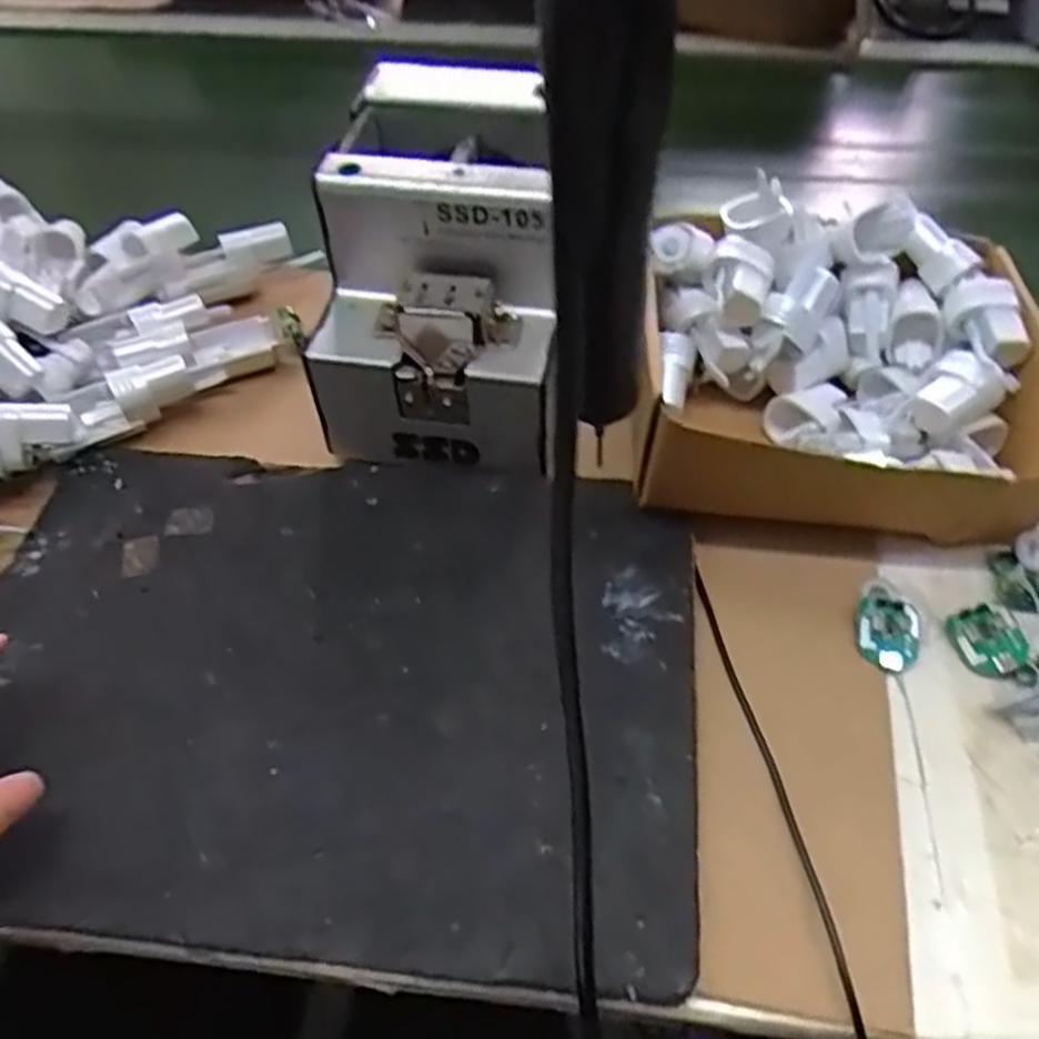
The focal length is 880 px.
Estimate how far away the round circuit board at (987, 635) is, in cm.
41.3
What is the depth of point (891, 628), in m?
0.41
